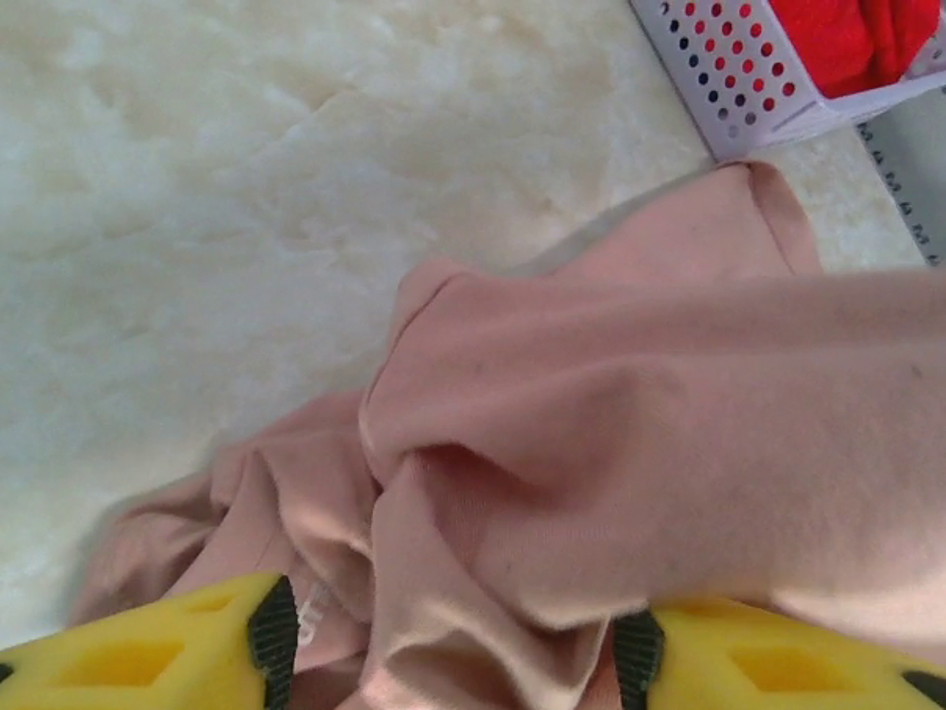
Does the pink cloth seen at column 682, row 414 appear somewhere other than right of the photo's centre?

No.

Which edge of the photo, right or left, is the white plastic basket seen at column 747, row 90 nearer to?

Right.

